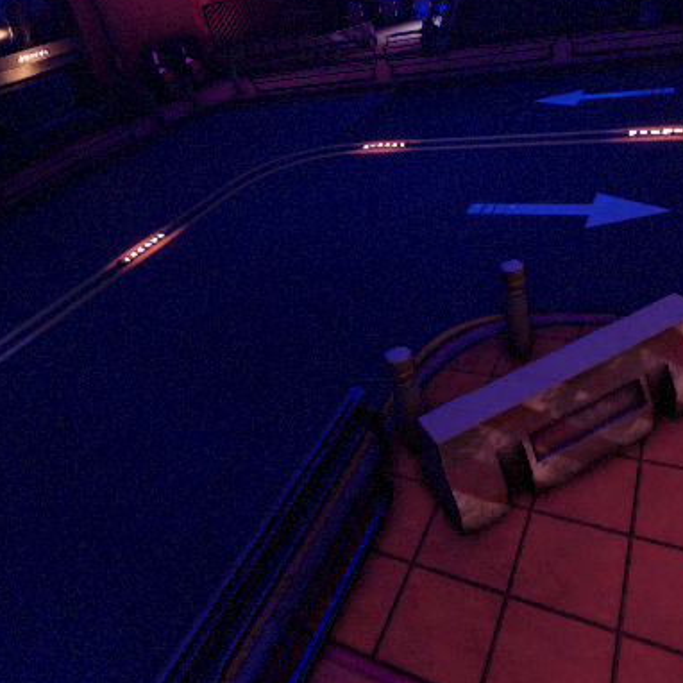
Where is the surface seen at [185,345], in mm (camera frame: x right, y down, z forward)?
(-2104, 22, 7898)

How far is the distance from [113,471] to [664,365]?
5404mm

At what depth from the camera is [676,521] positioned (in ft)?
13.5

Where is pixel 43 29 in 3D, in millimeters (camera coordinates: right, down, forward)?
(-10151, -10722, 19056)

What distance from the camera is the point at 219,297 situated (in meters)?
8.76

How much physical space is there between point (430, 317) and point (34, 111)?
741 inches

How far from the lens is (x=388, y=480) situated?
5.04 m

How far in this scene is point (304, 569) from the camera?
15.0 feet

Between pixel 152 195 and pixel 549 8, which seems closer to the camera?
pixel 152 195

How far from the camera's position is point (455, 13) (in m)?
18.7

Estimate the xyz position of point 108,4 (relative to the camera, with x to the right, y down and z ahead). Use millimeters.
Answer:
(-8526, -12401, 20236)

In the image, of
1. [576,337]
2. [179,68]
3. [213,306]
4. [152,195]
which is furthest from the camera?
[179,68]

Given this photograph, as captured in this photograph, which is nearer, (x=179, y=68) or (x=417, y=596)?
(x=417, y=596)

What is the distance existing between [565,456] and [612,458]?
0.51m

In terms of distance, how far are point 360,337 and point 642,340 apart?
11.3 feet

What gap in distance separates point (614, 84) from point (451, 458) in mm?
12051

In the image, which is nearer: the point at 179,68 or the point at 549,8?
the point at 549,8

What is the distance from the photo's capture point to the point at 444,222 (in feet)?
29.5

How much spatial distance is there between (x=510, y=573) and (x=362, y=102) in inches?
586

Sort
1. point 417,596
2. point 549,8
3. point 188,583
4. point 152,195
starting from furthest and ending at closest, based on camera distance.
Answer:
1. point 549,8
2. point 152,195
3. point 188,583
4. point 417,596

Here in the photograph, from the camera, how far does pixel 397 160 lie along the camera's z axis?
1175 cm

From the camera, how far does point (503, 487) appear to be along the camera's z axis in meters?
4.32

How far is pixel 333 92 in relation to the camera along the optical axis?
17.8 m
